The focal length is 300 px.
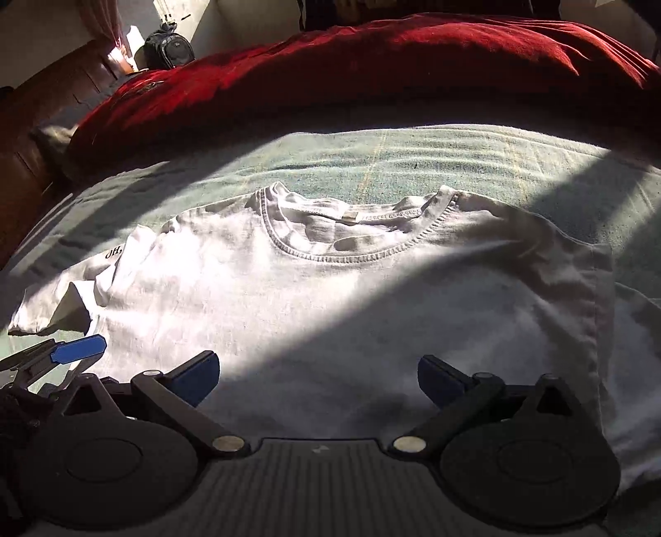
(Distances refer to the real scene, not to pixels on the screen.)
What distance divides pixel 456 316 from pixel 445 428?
0.129 metres

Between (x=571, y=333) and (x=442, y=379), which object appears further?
(x=571, y=333)

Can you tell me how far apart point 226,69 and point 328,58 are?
364 millimetres

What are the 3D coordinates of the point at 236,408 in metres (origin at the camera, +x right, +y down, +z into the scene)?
(-0.053, 0.079, 0.181)

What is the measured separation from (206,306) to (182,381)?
6.12 inches

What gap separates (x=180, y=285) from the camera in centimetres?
27.1

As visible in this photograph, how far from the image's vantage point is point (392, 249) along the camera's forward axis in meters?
0.225

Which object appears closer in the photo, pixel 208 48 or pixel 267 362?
pixel 267 362

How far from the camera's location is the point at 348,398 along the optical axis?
167 mm

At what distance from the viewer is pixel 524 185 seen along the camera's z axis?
23.8 cm

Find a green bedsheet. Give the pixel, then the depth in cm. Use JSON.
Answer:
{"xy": [372, 152], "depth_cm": 33.1}

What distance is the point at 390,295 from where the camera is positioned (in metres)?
0.202

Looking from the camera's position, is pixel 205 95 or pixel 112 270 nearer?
pixel 112 270

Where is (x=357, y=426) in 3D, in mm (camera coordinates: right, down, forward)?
(21, 78, 155)

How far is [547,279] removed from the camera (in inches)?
6.66

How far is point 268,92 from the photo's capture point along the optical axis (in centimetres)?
47.0

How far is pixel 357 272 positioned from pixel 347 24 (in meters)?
1.568

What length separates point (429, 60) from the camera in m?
0.349
